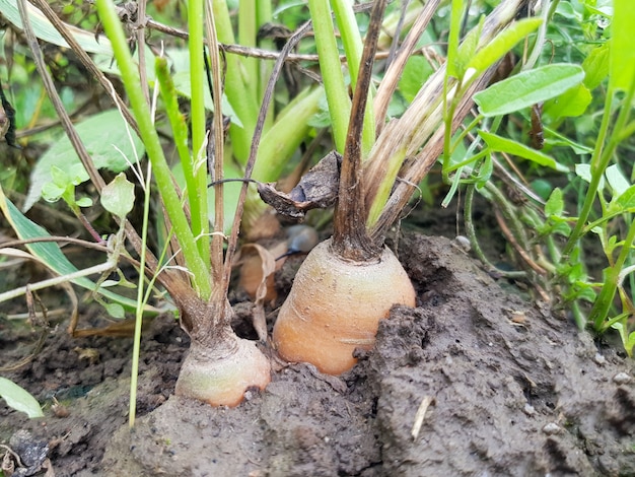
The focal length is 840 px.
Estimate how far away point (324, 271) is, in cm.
28.4
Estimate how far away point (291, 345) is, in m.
0.288
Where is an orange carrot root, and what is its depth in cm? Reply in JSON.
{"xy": [338, 308], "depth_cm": 28.2}
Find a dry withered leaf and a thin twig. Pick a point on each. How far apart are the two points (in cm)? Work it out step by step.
Dry withered leaf: at (260, 279), depth ~ 33.9 cm
Thin twig: at (255, 147), depth ~ 27.4 cm
Offset across the image ~ 4.6 cm
Depth offset = 33.9 - 27.4 = 6.5 cm
Total distance = sqrt(offset across the image**2 + depth offset**2) = sqrt(4.6**2 + 6.5**2) = 8.0 cm
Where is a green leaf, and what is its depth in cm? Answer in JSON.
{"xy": [97, 147], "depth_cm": 31.5}
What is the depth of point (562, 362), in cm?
27.0
